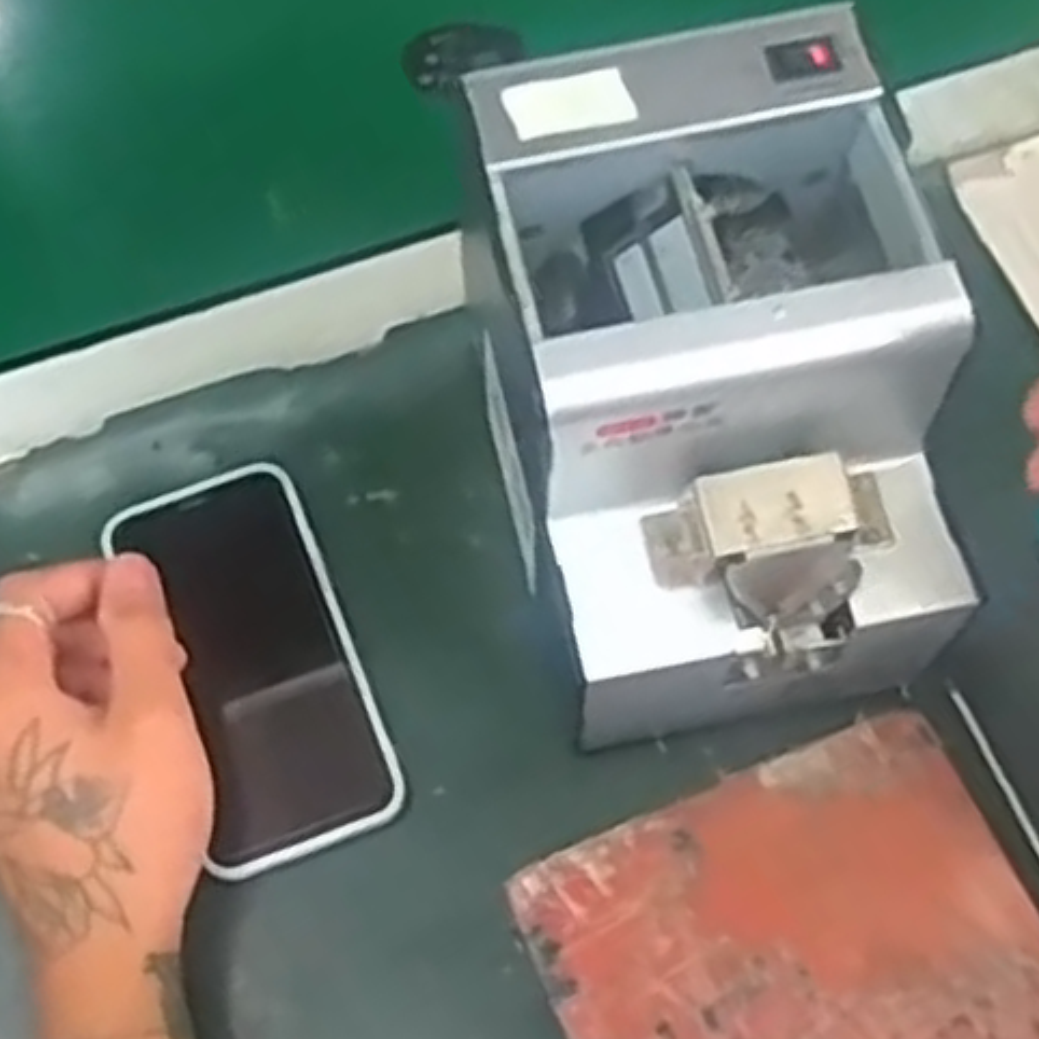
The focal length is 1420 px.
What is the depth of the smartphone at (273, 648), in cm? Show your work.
Edge pixels: (185, 487), (316, 851)
True span parallel to the image plane ≈ 13.9 cm
Span in pixels = √((316 - 185)² + (851 - 487)²) = 387 px
Distance = focal length × true span / span in pixels = 1420 × 13.9 / 387 = 51.0 cm
